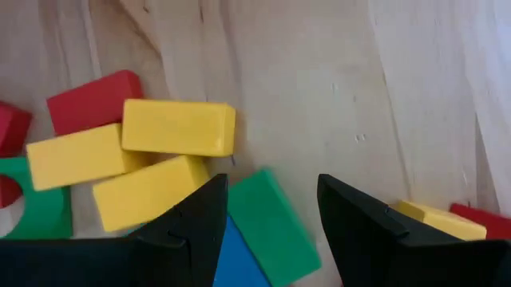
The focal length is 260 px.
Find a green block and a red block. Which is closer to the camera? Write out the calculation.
Green block: at (261, 211), depth: about 14.3 cm
Red block: at (85, 108), depth: about 16.5 cm
Compare the depths: 14.3 < 16.5
Closer to the camera: green block
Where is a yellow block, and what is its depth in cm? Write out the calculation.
Pixel: (181, 127)
Opposite edges: (177, 153), (179, 102)
Apparent size = sqrt((179 - 177)^2 + (153 - 102)^2) = 51 px
Real size: about 2.8 cm
Distance = focal length * real size / apparent size = 260 * 2.8 / 51 = 14.3 cm
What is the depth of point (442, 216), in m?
0.128
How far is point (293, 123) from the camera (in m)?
0.164
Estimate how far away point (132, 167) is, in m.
0.155
